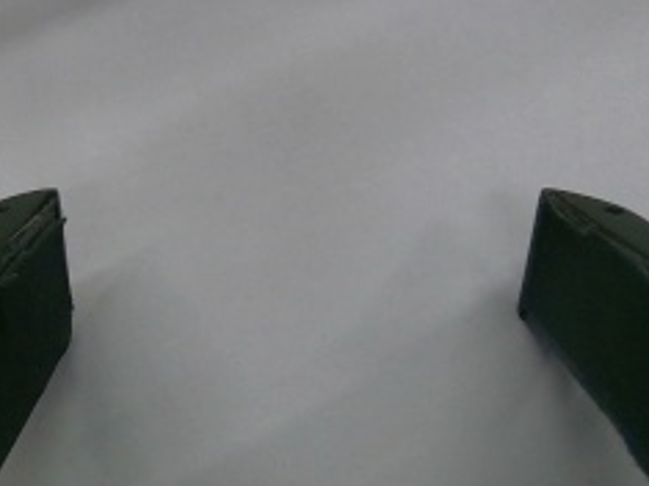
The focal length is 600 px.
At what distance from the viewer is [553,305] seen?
9.1cm

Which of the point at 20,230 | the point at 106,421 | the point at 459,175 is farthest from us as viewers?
the point at 459,175

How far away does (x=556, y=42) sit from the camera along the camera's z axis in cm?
14.1

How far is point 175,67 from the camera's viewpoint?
0.132m

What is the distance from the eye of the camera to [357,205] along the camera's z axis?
0.120 meters

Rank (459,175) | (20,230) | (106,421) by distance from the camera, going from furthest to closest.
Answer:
(459,175) > (106,421) > (20,230)

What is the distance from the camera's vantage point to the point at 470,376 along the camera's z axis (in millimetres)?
108

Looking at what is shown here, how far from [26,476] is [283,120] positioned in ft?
0.274

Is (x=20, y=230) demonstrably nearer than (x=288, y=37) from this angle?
Yes

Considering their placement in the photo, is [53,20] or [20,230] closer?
[20,230]

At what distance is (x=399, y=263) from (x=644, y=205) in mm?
51

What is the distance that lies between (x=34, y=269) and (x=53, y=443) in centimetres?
3.8

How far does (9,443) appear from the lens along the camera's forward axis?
0.240ft

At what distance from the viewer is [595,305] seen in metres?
0.083

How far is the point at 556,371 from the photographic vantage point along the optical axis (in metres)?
0.109

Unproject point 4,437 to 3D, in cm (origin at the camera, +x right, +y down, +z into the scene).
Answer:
(-4.0, 2.5, 7.2)

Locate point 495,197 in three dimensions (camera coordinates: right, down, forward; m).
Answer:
(0.033, -0.009, 0.123)

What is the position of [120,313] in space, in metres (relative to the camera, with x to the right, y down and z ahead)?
(-0.038, 0.013, 0.108)

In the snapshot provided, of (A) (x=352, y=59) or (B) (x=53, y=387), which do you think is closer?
(B) (x=53, y=387)

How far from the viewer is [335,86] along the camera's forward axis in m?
0.132

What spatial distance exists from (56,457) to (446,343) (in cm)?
7.0

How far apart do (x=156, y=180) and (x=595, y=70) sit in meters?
0.099

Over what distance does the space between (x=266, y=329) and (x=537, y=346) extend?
0.048 m
